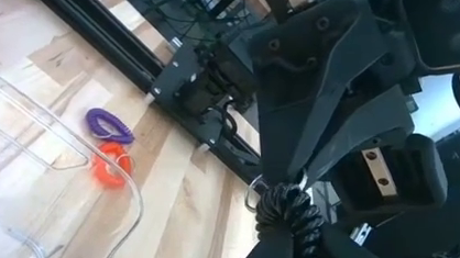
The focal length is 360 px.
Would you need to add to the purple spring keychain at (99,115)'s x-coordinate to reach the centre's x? yes
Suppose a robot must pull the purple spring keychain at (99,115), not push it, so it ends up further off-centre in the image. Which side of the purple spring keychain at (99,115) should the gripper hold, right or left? left
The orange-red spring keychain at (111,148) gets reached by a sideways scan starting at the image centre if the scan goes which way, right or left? left
